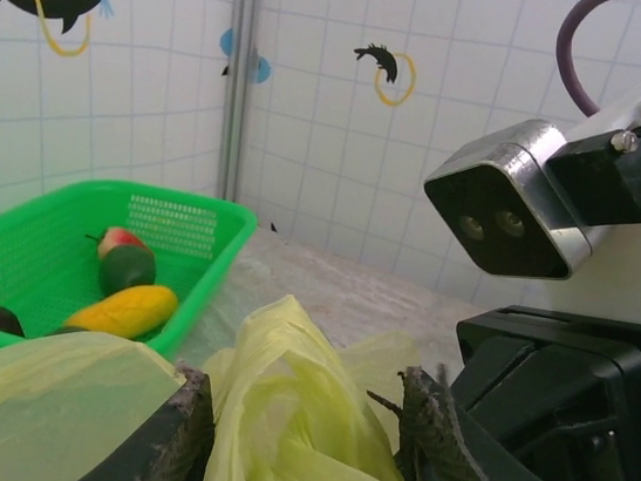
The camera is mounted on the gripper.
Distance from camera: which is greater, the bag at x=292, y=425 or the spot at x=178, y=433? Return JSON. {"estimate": "bag at x=292, y=425"}
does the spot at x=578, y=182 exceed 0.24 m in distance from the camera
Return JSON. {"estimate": false}
